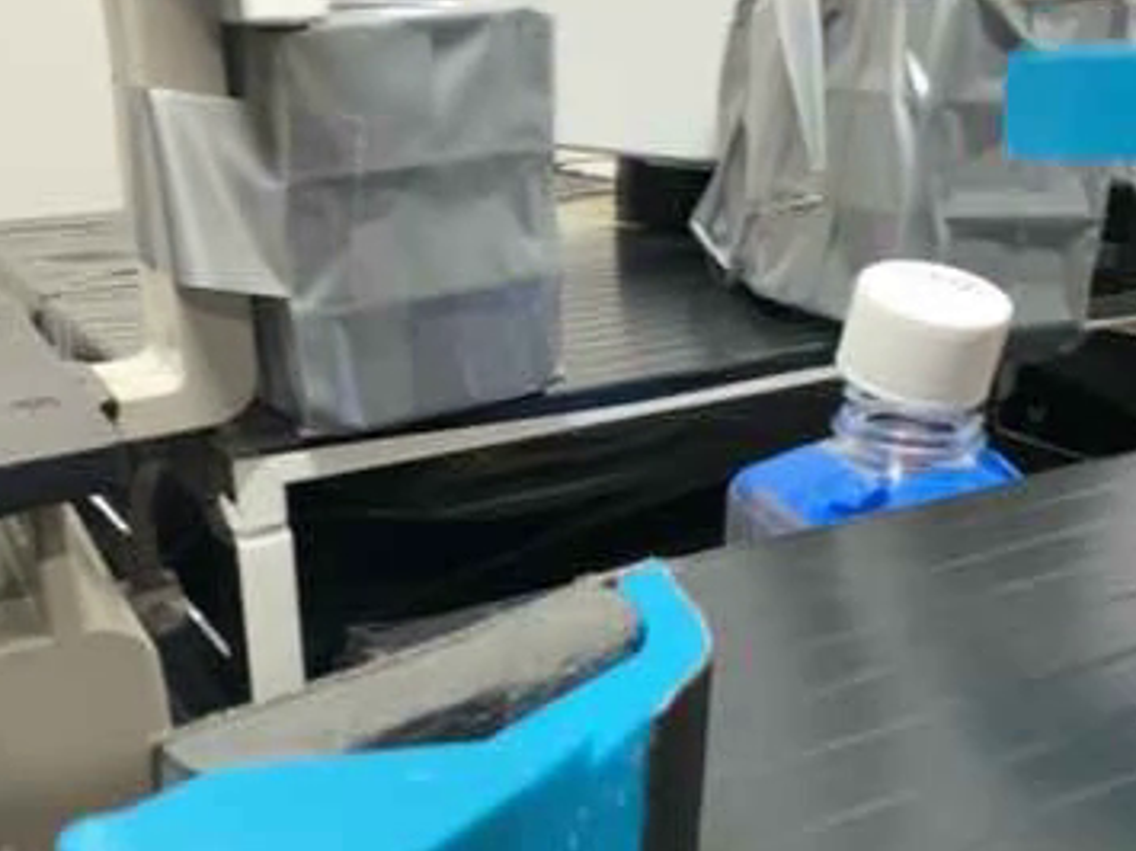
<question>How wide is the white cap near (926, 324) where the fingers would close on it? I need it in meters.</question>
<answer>0.038 meters</answer>
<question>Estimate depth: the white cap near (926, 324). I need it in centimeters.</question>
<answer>35.5 centimeters</answer>
